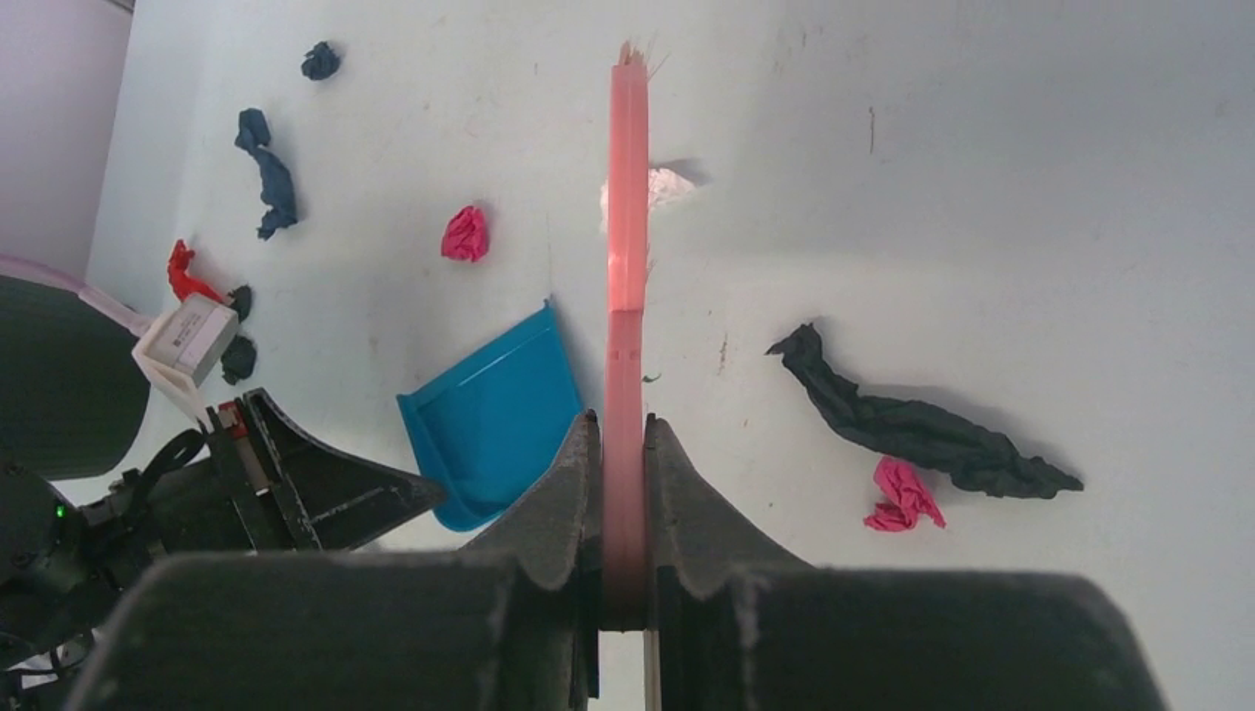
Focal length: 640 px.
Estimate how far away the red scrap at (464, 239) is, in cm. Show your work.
Actual size ≈ 3.6 cm
Opposite edges: (464, 208), (464, 259)
Apparent size = 259 − 208 = 51 px
Distance from the camera = focal length × actual size / apparent size = 640 × 3.6 / 51 = 45.2 cm
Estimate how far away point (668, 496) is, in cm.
9.8
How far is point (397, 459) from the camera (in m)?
0.460
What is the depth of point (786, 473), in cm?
33.0
